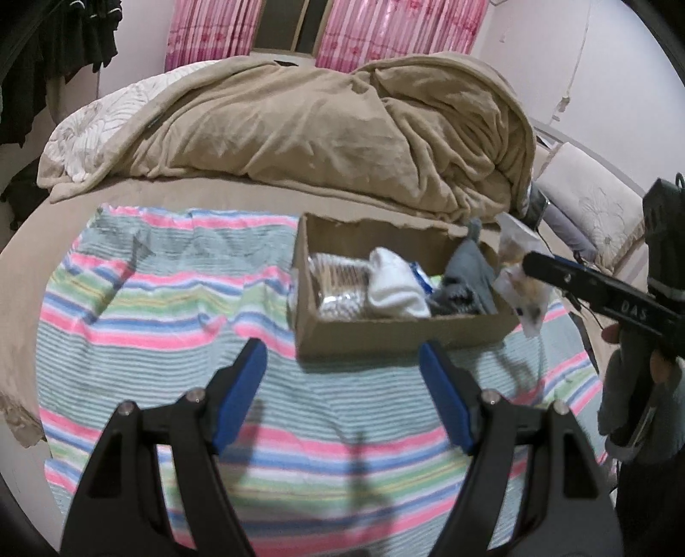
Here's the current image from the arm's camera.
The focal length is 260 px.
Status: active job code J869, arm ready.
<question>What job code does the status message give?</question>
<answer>The job code is J869.</answer>
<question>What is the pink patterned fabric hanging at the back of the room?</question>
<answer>It is a pair of curtains at a window.</answer>
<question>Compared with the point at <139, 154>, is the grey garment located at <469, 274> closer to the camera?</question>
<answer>Yes</answer>
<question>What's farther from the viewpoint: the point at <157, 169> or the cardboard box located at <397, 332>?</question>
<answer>The point at <157, 169></answer>
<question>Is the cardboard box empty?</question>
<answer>No, there are several things inside it.</answer>
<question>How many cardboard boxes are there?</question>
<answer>Just one.</answer>
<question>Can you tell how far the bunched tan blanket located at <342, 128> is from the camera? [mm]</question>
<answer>Approximately 422 mm</answer>
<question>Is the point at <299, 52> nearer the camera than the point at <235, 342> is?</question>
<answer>No</answer>
